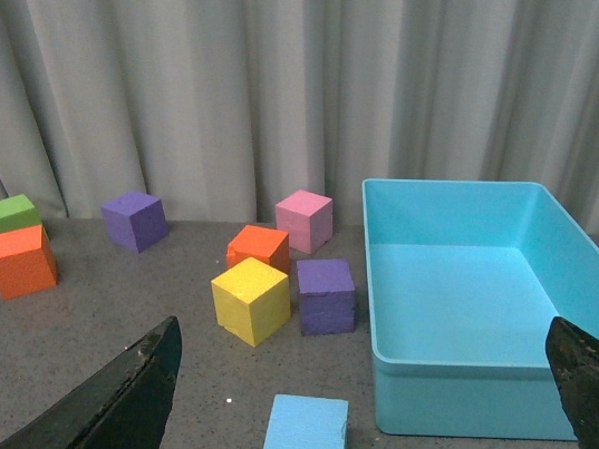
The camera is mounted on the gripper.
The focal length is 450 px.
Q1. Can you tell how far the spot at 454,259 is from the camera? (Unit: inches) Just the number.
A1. 23.8

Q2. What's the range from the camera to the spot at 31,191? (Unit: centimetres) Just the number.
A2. 71.2

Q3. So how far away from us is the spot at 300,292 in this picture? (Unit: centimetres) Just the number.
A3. 45.7

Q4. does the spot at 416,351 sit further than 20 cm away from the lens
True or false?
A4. true

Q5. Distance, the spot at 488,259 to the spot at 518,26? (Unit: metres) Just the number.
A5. 0.307

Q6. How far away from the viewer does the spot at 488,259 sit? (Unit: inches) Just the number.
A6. 23.7

